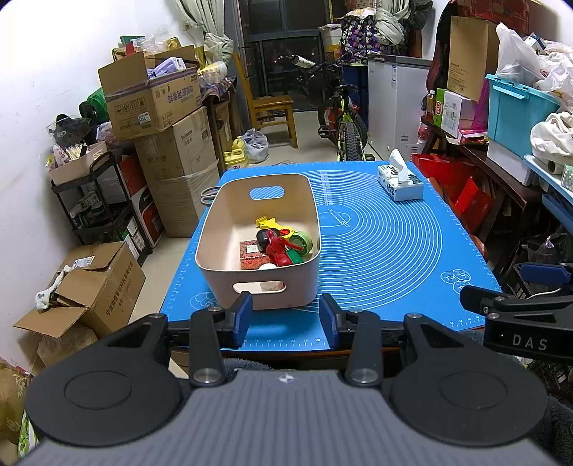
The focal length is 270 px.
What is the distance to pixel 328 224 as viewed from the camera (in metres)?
0.642

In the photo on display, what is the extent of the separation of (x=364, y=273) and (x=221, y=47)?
1.989 meters

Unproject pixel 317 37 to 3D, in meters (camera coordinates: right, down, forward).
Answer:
(0.347, -2.430, 2.626)

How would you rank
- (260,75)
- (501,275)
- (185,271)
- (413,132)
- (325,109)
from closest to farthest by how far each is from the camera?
(185,271)
(501,275)
(413,132)
(325,109)
(260,75)

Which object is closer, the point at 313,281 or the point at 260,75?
the point at 313,281

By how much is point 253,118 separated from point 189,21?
105.6cm

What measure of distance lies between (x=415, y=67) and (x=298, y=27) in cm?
203.3

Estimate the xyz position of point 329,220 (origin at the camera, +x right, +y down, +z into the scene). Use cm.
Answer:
(10.0, -3.4, 65.2)

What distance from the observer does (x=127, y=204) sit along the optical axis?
3.787 ft

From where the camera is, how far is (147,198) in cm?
127.4

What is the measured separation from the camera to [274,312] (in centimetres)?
45.5

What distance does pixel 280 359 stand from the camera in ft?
1.299

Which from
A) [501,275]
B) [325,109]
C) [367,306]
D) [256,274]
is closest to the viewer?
[256,274]

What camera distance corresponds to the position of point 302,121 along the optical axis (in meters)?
2.962

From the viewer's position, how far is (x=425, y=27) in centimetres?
156.2

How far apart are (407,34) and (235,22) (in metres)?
1.551

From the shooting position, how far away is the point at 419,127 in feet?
5.098

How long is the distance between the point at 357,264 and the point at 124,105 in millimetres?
1088

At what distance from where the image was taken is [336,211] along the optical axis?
2.232ft

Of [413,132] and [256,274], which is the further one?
[413,132]

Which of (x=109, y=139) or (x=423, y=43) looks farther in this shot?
(x=423, y=43)

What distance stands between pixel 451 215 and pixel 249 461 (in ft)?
2.428

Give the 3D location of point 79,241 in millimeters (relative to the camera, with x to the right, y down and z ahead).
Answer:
(-1105, 34, 1090)
